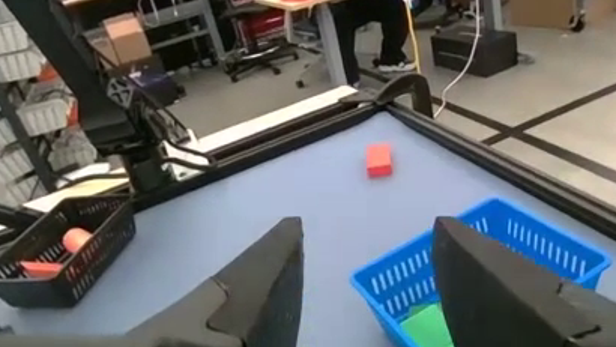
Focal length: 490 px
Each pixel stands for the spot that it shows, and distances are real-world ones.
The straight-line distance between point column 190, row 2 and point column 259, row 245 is 4.32 meters.
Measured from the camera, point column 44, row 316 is 0.51 meters away.
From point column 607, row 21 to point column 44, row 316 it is 3.80 meters.
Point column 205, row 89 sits 3.96 meters from the camera.
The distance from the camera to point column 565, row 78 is 2.61 meters.
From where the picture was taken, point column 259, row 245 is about 0.09 meters away.
